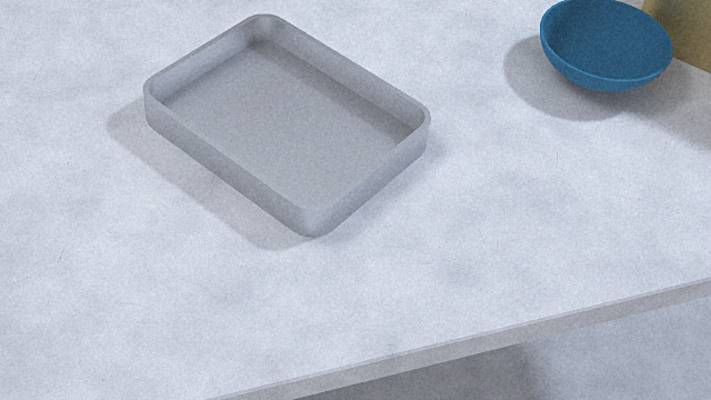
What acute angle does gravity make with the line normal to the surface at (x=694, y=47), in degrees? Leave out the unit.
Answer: 90
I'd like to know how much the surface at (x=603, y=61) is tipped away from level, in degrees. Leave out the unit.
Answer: 0
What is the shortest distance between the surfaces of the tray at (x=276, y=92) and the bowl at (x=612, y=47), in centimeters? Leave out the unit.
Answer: 15
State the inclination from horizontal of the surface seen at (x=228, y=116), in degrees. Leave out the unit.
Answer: 0
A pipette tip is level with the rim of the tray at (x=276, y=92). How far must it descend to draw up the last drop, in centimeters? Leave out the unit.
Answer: 3
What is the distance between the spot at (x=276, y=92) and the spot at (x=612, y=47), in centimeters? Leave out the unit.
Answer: 36
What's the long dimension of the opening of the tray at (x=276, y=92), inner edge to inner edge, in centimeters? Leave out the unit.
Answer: 21
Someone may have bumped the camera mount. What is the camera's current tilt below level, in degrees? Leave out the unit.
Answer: 48
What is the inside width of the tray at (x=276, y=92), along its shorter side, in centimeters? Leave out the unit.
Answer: 16
